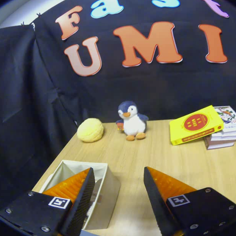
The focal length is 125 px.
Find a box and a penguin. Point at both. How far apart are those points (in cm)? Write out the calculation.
Box: at (102, 193), depth ~ 26.8 cm
Penguin: at (132, 120), depth ~ 63.2 cm
Difference across the image ~ 23.9 cm
Depth difference = 63.2 - 26.8 = 36.4 cm
Straight-line distance = sqrt(difference across the image**2 + depth difference**2) = sqrt(23.9**2 + 36.4**2) = 43.5 cm
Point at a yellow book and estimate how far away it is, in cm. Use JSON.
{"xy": [195, 124], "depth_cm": 50.1}
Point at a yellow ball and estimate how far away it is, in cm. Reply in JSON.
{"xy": [90, 130], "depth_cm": 67.3}
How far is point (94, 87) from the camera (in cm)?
88.9
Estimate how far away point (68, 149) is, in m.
0.719
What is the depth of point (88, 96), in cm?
95.7
